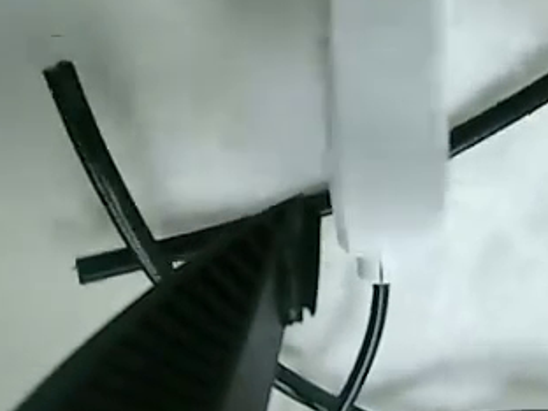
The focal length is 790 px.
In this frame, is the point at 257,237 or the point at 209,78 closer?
the point at 257,237

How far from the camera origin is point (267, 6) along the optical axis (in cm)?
15.0

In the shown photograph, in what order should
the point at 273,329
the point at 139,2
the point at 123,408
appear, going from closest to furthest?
1. the point at 123,408
2. the point at 273,329
3. the point at 139,2

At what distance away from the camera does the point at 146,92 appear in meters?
0.16

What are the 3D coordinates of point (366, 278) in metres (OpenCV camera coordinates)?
(0.019, 0.015, 0.165)

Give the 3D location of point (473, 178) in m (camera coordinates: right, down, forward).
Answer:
(0.041, -0.005, 0.161)

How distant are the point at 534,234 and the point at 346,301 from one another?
4.3 cm

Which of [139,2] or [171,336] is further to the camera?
[139,2]

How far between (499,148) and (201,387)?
0.294ft

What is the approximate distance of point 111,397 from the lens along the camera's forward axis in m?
0.09

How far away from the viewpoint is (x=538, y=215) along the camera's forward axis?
0.537 feet

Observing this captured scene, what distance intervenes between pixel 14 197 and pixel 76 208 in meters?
0.01

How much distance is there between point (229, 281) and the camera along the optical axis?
11.4 cm

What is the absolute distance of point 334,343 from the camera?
174 millimetres

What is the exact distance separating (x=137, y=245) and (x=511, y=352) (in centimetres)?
8.4

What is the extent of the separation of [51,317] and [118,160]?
3.6 cm

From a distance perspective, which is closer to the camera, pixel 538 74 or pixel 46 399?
pixel 46 399

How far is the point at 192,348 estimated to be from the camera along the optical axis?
101mm

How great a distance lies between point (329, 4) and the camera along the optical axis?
14.8 centimetres

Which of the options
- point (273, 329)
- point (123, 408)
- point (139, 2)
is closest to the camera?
point (123, 408)

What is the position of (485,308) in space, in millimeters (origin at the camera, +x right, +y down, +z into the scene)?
(46, 23, 171)

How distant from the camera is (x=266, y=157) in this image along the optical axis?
0.527 feet

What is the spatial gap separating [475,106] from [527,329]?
0.05 meters
